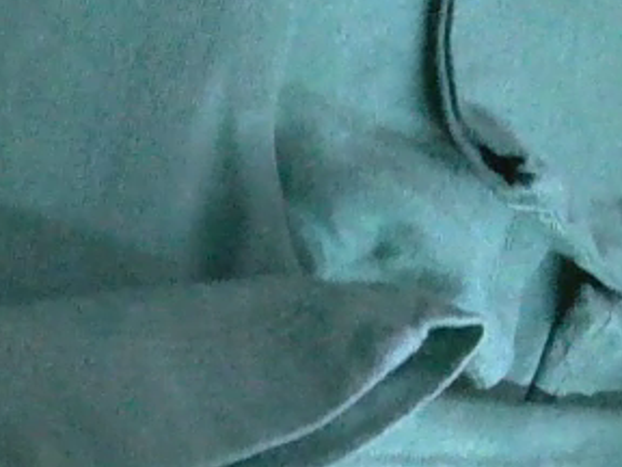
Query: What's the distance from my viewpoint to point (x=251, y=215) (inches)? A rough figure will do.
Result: The depth is 6 in.
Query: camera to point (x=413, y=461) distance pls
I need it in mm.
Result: It's 182 mm away.
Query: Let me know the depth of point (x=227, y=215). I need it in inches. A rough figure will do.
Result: Its depth is about 6 in.
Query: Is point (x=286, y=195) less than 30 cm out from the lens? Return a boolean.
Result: true
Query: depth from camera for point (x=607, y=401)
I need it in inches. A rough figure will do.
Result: Roughly 9 in.
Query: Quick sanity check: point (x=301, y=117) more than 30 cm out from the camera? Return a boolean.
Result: false
